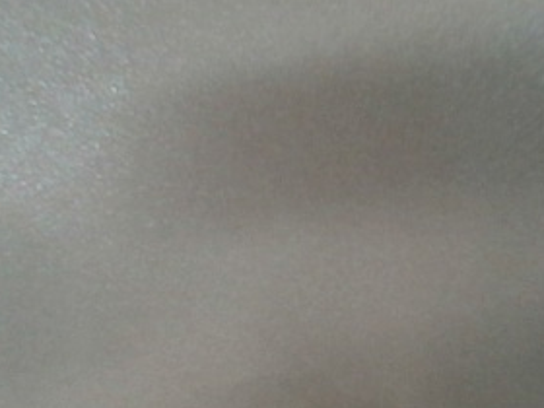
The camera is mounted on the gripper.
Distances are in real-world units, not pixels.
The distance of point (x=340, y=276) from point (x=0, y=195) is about 0.071m.
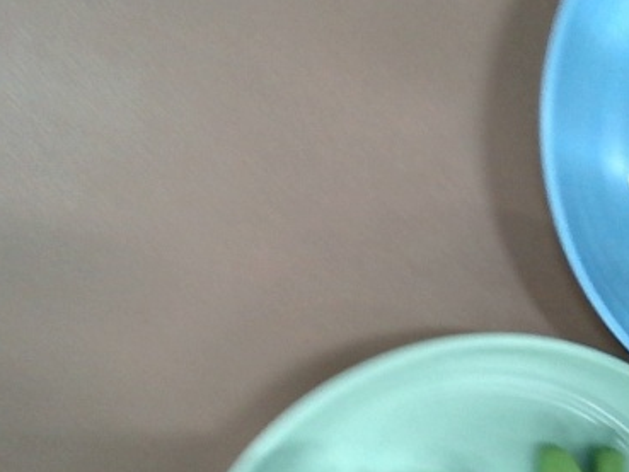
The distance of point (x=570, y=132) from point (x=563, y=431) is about 0.100m.
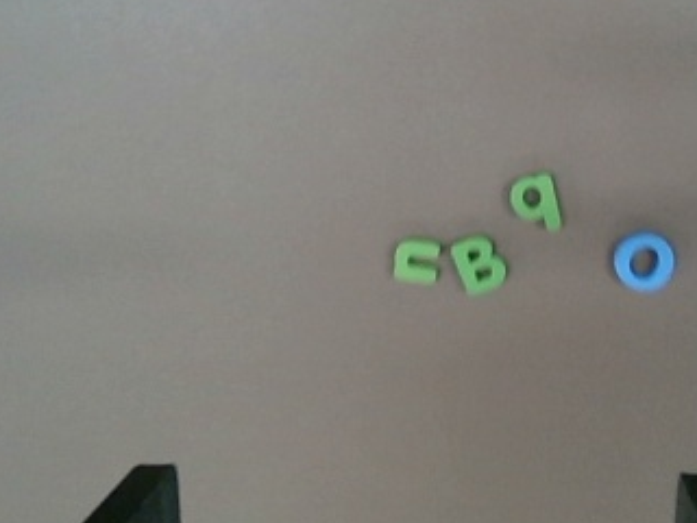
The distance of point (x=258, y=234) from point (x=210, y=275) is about 0.038m.
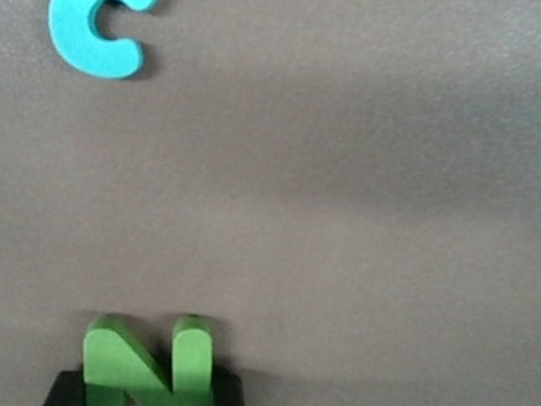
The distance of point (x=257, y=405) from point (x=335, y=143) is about 0.067m.
